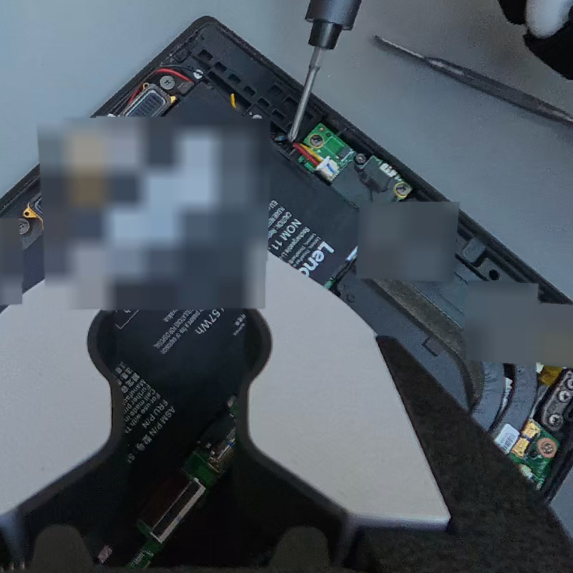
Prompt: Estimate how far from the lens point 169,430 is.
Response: It's about 14.7 centimetres away.

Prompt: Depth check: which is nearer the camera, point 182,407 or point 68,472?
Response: Closer: point 68,472

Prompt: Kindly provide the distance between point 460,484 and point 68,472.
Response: Around 5.5 centimetres, point to point.

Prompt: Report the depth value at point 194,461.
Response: I'd say 14.8 centimetres.

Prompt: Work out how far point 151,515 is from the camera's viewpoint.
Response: Around 14.0 centimetres.

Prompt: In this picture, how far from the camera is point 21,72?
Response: About 17.1 centimetres.

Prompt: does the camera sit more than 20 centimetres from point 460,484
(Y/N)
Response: N

